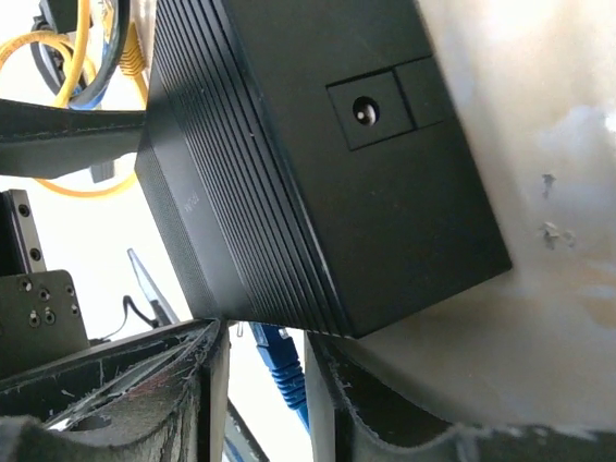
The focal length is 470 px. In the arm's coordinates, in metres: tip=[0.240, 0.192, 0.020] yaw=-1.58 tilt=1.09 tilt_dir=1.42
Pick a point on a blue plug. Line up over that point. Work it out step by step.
Blue plug: pixel (281, 365)
Going straight down, the gripper lands at: (268, 329)
Gap right in the picture ≈ 0.012 m
Gap up in the picture ≈ -0.003 m
Picture right, in the arm's axes = (cos(yaw), sin(yaw)) = (cos(-1.58), sin(-1.58)) = (-0.009, -1.000)
Picture up, in the arm's axes = (-sin(yaw), cos(yaw)) = (1.000, -0.009)
Move = gap right × picture right + gap up × picture up = 0.012 × (-0.009, -1.000) + (-0.003) × (1.000, -0.009) = (-0.003, -0.012) m
New position = tip + move = (0.240, 0.192) + (-0.003, -0.012) = (0.237, 0.180) m
Distance to move = √((-0.003)² + (-0.012)²) = 0.012 m
Lined up before moving (within 0.02 m)? 0.012 < 0.02, so yes
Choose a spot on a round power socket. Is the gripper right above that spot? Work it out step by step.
Round power socket: pixel (362, 110)
Going straight down, the gripper lands at: (268, 329)
Gap right in the picture ≈ 0.037 m
Gap up in the picture ≈ 0.088 m
Picture right, in the arm's axes = (cos(yaw), sin(yaw)) = (cos(-1.58), sin(-1.58)) = (-0.009, -1.000)
Picture up, in the arm's axes = (-sin(yaw), cos(yaw)) = (1.000, -0.009)
Move = gap right × picture right + gap up × picture up = 0.037 × (-0.009, -1.000) + 0.088 × (1.000, -0.009) = (0.088, -0.038) m
New position = tip + move = (0.240, 0.192) + (0.088, -0.038) = (0.328, 0.154) m
Distance to move = √(0.088² + (-0.038)²) = 0.096 m
Lined up (within 0.02 m)? 0.096 ≥ 0.02, so no
